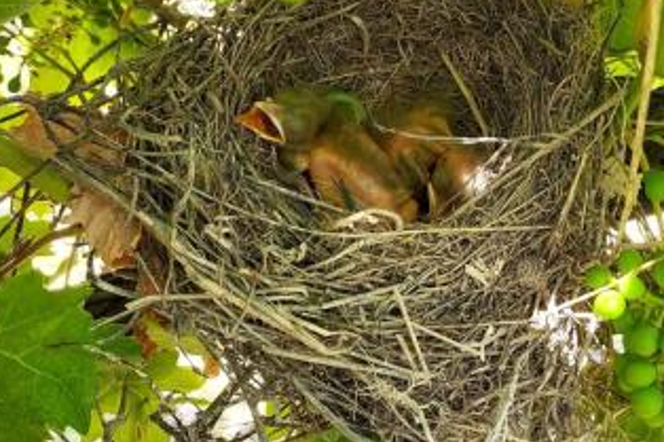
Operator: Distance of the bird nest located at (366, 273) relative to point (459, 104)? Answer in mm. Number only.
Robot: 108
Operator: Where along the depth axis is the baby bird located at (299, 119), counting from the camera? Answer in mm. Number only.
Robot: 494
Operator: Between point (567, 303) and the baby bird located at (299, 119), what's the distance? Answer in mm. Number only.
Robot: 105
